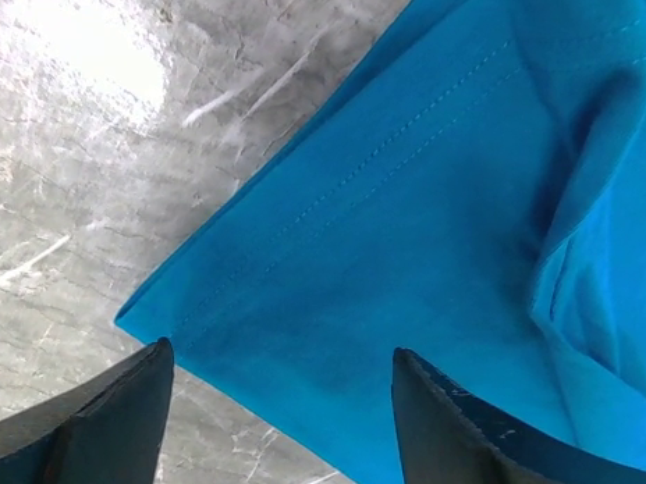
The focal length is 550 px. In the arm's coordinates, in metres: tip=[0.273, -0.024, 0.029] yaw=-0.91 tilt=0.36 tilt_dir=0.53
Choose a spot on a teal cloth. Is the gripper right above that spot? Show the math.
Teal cloth: pixel (514, 202)
Spot straight below the gripper: (281, 316)
Error right in the image ≈ 0.064 m
Error up in the image ≈ 0.038 m
Image right, in the arm's axes = (cos(yaw), sin(yaw)) = (cos(-0.91), sin(-0.91)) = (0.614, -0.790)
Image up, in the arm's axes = (-sin(yaw), cos(yaw)) = (0.790, 0.614)
Move = error right · image right + error up · image up = 0.064 · (0.614, -0.790) + 0.038 · (0.790, 0.614) = (0.069, -0.027) m
Goal = tip + move = (0.273, -0.024) + (0.069, -0.027) = (0.342, -0.051) m
Length of the move = √(0.069² + (-0.027)²) = 0.074 m
Lined up (within 0.02 m)? 0.074 ≥ 0.02, so no
